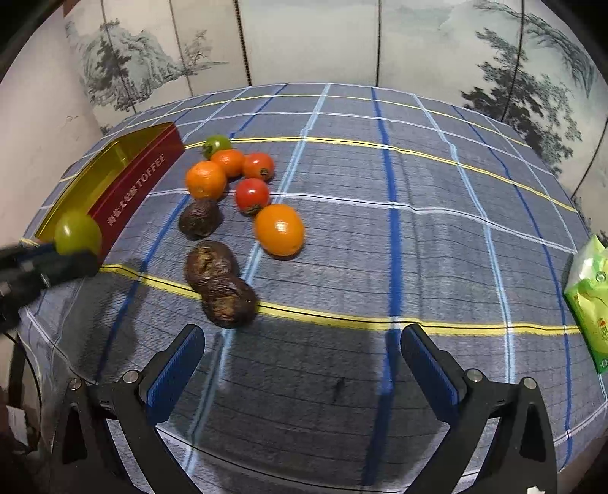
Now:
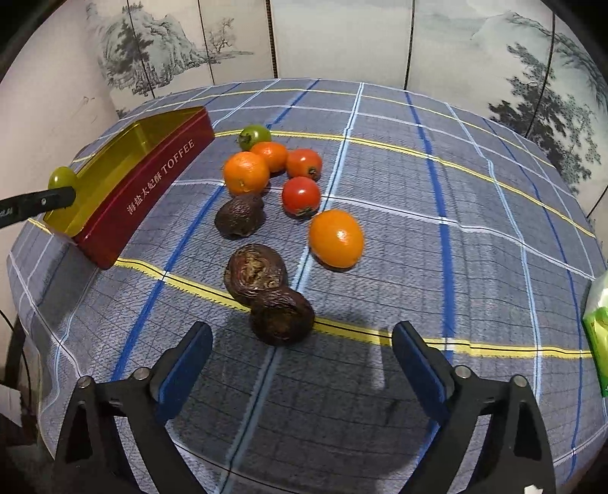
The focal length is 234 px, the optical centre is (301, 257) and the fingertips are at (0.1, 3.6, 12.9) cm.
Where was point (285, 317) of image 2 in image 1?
[228, 300]
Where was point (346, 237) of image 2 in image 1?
[285, 228]
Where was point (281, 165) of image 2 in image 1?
[238, 170]
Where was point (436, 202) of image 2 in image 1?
[388, 188]
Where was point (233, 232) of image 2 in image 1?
[194, 233]
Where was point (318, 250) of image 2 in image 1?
[263, 242]
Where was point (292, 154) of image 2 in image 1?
[248, 158]
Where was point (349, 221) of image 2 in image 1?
[289, 213]
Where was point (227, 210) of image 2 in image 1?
[186, 214]
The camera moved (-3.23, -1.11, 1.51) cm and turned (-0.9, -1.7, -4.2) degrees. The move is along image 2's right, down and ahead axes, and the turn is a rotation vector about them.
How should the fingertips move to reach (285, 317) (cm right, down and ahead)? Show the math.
In image 1: (228, 300)
Lens distortion: small
Corrected for the turn = (228, 300) rotated by (0.9, 1.7, 4.2) degrees = (233, 291)
Shift in x = 233 - 285 = -52 px
Pixels from centre = 233 - 301 = -68 px
Depth = (focal length * move right - pixels from centre * move ahead) / shift = (234 * (-3.23) - (-68) * 1.51) / (-52) = (-755.82 - (-102.68)) / (-52) = -653.14 / (-52) = 12.6 cm
Right of the camera = (x - centre x) * depth / focal length = (285 - 301) * 12.6 / 234 = -0.9 cm
Down from the camera = (y - centre y) * depth / focal length = (317 - 257) * 12.6 / 234 = 3.2 cm
From the fingertips = (right, down, depth) - fingertips = (-0.9, 3.2, 12.6) - (0.1, 3.6, 12.9) = (-1.0, -0.4, -0.3) cm
Would closing now pinch that exact spot? yes
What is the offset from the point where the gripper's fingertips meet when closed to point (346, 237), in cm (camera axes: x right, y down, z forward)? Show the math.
In image 1: (285, 228)
Lens distortion: small
Corrected for the turn = (285, 228) rotated by (0.9, 1.7, 4.2) degrees = (294, 223)
Shift in x = 294 - 346 = -52 px
Pixels from centre = 294 - 301 = -7 px
Depth = (focal length * move right - pixels from centre * move ahead) / shift = (234 * (-3.23) - (-7) * 1.51) / (-52) = (-755.82 - (-10.57)) / (-52) = -745.25 / (-52) = 14.3 cm
Right of the camera = (x - centre x) * depth / focal length = (346 - 301) * 14.3 / 234 = 2.8 cm
Down from the camera = (y - centre y) * depth / focal length = (237 - 257) * 14.3 / 234 = -1.2 cm
From the fingertips = (right, down, depth) - fingertips = (2.8, -1.2, 14.3) - (0.1, 3.6, 12.9) = (2.7, -4.8, 1.4) cm
Would closing now pinch that exact spot? no
